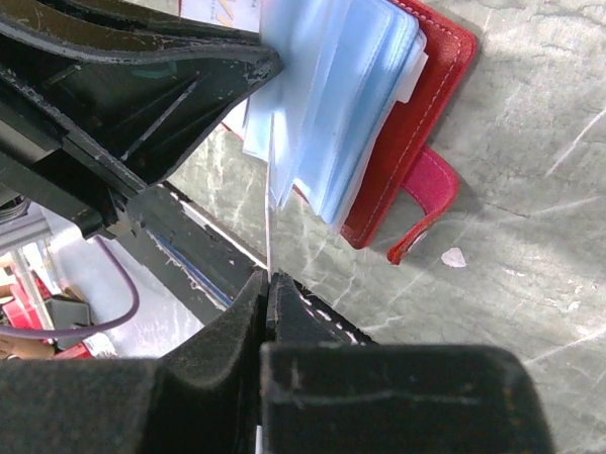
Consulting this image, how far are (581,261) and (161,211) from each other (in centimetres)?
31.0

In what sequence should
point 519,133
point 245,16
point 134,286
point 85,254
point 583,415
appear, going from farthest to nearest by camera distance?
point 85,254 → point 134,286 → point 245,16 → point 583,415 → point 519,133

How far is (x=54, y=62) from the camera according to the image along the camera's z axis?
13.0 cm

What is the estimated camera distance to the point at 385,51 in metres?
0.147

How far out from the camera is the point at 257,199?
260 millimetres

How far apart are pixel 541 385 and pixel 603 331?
3.7 centimetres

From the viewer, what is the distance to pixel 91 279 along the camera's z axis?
670 millimetres

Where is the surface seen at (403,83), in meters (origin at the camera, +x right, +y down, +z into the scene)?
(0.034, -0.049, 0.149)

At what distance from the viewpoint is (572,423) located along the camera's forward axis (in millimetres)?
166

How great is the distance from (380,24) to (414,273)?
0.336ft

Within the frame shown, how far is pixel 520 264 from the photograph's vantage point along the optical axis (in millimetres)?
157

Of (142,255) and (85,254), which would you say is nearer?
(142,255)

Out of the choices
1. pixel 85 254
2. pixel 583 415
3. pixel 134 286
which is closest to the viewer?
pixel 583 415

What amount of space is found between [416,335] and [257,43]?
14.9cm

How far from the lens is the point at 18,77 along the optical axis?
0.122 metres

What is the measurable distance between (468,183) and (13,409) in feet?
0.506

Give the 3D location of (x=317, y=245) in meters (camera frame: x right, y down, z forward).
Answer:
(0.007, 0.010, 0.236)

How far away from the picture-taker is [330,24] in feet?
0.527

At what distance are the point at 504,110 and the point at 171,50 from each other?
113mm

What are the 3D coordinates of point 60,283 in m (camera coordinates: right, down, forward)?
(-0.510, 0.119, 0.902)

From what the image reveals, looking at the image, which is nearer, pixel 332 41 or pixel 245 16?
pixel 332 41

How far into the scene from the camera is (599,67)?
0.119m

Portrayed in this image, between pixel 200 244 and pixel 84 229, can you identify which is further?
pixel 200 244
